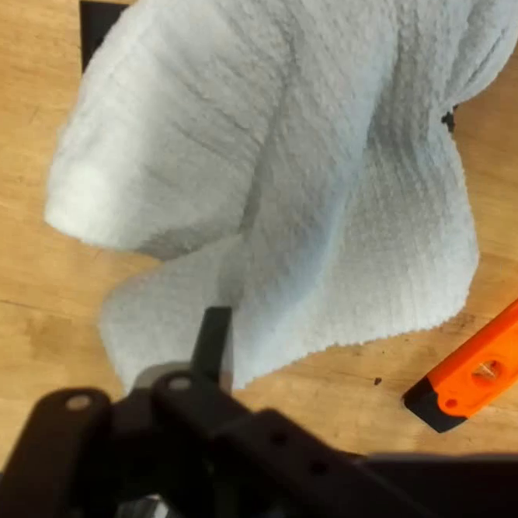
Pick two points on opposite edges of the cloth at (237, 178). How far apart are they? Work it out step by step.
Physical size ≈ 14.1 cm
Edges: (48, 178), (464, 178)
Size in the image = 464 - 48 = 416 px
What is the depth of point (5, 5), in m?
0.30
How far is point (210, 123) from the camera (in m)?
0.18
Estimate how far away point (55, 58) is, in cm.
31.6
